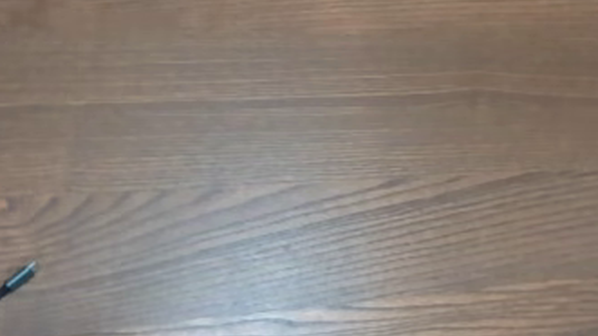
Give me the depth of the spot at <353, 230>. Answer in millimetres. Just the number.
567

Distance from camera to the silvery plug located at <18, 279>: does it exceed 200mm?
Yes.

How far back from the lens is the spot at <210, 326>? Answer in millimetres. Just the number.
503

